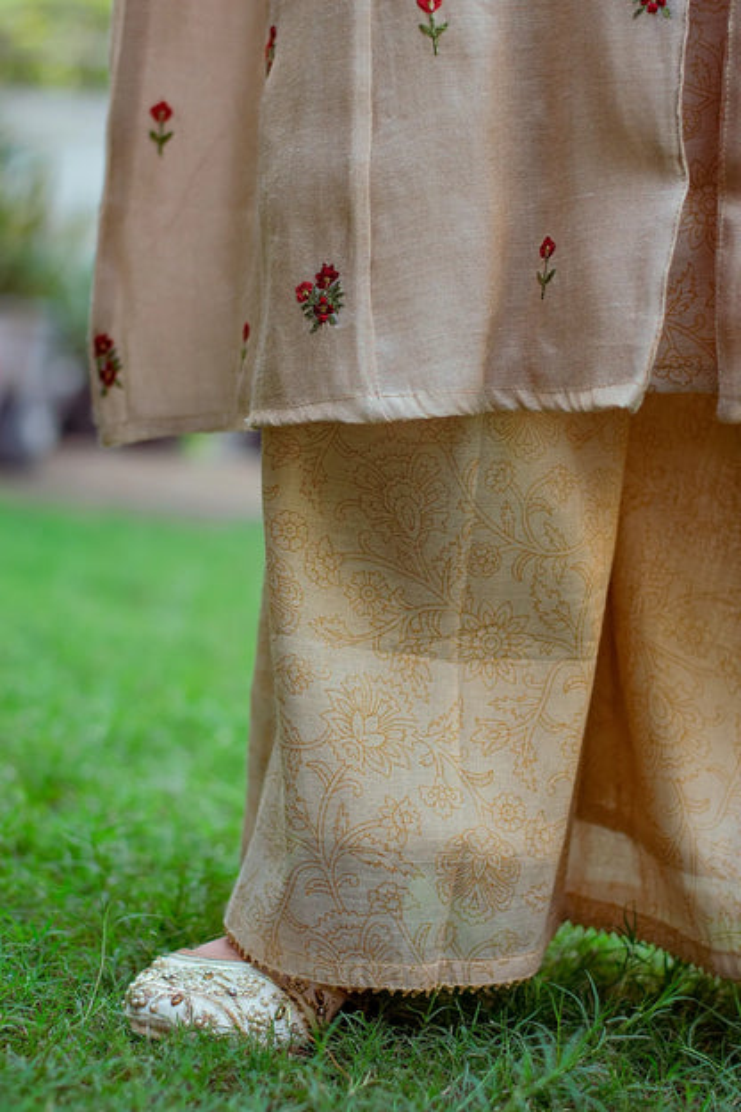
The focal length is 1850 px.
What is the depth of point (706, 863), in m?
1.124
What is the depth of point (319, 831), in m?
1.079
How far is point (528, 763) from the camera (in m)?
1.106
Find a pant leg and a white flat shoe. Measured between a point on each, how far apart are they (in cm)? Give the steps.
Pant leg: at (424, 695), depth: about 109.0 cm
White flat shoe: at (212, 1000), depth: about 109.0 cm
Offset across the image: about 21.9 cm
Depth offset = 109.0 - 109.0 = 0.0 cm
Distance = sqrt(offset across the image^2 + depth offset^2) = sqrt(21.9^2 + 0.0^2) = 21.9 cm
